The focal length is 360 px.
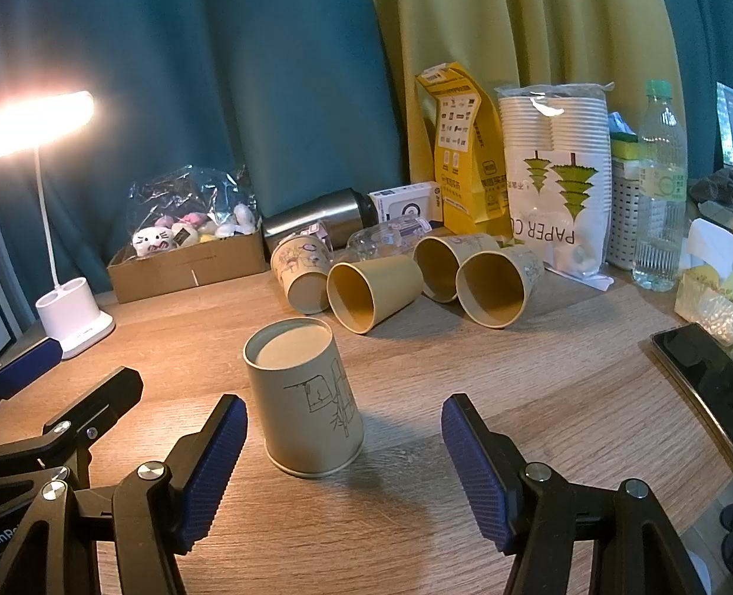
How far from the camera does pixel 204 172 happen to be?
0.54 m

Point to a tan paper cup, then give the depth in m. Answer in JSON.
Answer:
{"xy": [303, 398], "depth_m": 0.193}

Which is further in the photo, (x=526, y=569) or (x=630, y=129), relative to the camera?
(x=630, y=129)

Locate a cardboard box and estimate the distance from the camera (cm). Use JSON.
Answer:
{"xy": [188, 265], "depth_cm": 50.8}

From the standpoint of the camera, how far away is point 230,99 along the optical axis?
51.3cm

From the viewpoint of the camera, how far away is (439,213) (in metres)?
0.61

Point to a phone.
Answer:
(717, 395)

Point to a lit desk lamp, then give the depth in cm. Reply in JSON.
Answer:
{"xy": [75, 323], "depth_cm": 39.4}

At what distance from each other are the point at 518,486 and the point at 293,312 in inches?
14.50

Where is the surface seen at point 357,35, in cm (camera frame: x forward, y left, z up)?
(48.2, 0.7, 43.0)

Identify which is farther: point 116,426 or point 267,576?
point 116,426

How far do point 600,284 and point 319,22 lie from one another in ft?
1.79

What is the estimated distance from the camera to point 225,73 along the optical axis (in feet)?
1.59

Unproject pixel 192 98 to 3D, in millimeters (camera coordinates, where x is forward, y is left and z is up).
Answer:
(500, 291, 342)

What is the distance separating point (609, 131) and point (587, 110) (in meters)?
0.05

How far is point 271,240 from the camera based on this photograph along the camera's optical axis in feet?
1.78

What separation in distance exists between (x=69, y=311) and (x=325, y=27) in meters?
0.57

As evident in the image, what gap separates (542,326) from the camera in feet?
1.07

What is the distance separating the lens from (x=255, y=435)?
0.824 ft

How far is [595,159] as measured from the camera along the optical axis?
12.79 inches

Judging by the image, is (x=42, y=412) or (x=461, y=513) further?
(x=42, y=412)
